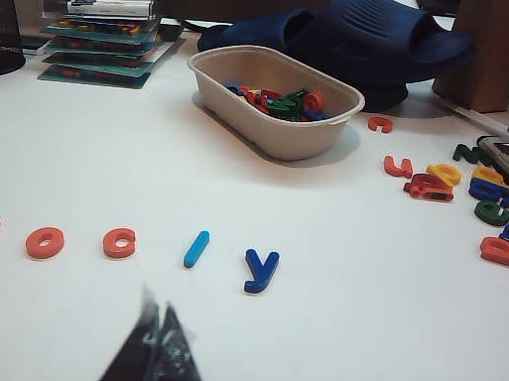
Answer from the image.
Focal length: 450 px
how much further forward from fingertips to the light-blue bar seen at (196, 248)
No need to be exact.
16 centimetres

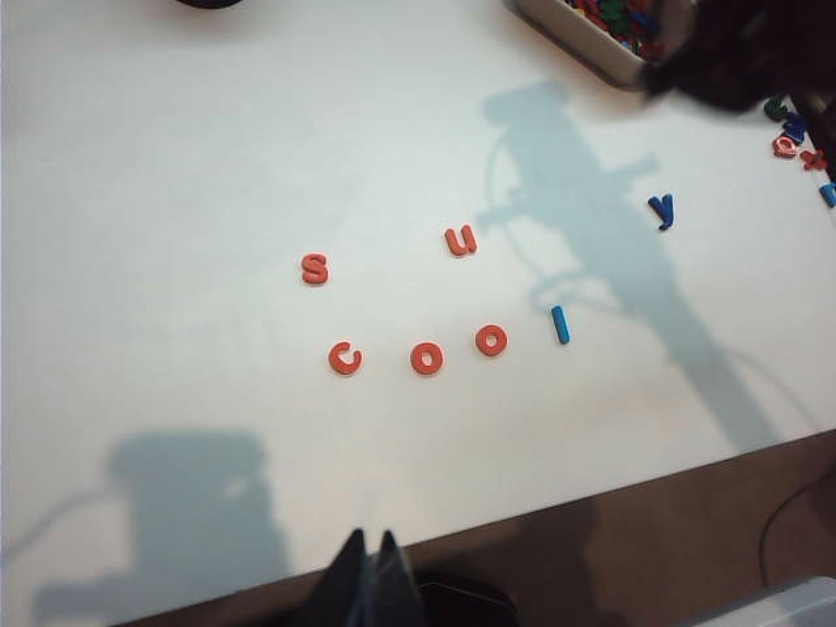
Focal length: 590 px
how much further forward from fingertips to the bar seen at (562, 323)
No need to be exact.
36 centimetres

